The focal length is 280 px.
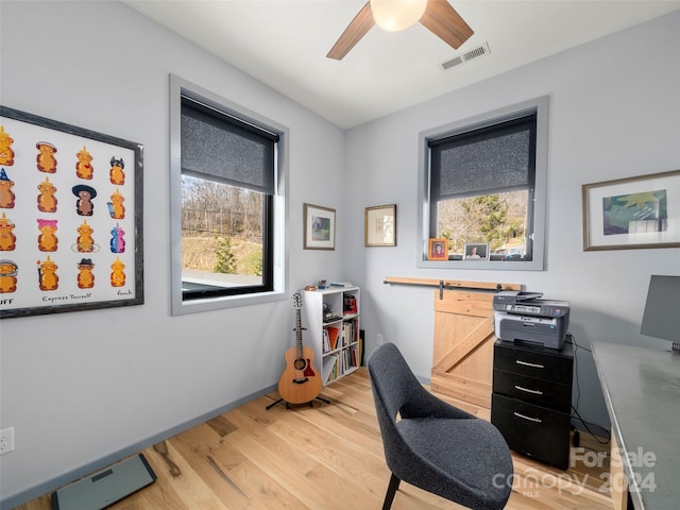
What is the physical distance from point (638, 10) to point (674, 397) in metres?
2.24

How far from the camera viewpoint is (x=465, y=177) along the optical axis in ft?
8.72

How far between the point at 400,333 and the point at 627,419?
2088 mm

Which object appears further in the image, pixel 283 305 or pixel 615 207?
pixel 283 305

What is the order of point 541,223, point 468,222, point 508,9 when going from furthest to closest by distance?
point 468,222, point 541,223, point 508,9

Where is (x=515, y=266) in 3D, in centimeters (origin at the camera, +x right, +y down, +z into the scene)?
(144, 9, 228)

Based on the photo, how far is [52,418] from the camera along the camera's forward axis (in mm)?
1479

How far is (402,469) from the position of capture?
110 cm

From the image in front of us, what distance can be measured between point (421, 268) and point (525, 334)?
110cm

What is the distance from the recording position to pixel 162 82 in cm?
186

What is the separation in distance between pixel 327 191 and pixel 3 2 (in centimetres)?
238

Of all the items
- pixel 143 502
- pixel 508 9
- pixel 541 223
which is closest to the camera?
pixel 143 502

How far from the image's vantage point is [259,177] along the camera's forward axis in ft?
8.46

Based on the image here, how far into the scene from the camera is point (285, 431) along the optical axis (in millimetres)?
1997

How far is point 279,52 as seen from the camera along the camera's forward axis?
208 centimetres

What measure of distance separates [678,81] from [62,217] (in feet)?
12.1

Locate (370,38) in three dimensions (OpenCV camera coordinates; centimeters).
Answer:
(21, -150, 193)

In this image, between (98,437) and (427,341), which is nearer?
(98,437)

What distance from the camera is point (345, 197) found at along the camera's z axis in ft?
10.9

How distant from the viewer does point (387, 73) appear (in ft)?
7.59

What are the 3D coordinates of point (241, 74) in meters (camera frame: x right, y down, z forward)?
(-0.82, -1.50, 2.31)

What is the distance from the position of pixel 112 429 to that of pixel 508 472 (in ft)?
6.96
